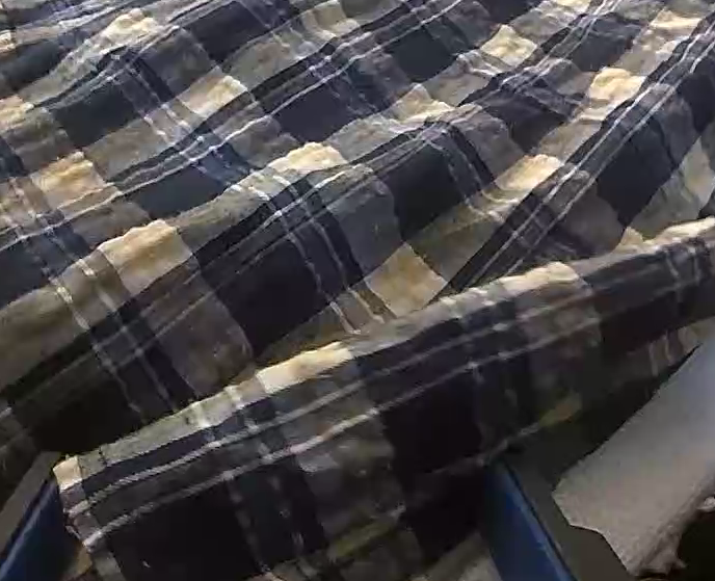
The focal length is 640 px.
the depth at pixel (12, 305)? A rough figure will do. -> The camera is separated from pixel (12, 305) by 12cm.
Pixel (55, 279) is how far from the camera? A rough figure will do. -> Pixel (55, 279) is at a depth of 13cm.
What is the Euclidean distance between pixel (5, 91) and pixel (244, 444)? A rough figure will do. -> As the crow flies, pixel (5, 91) to pixel (244, 444) is 16cm.
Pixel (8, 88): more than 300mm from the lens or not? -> No.
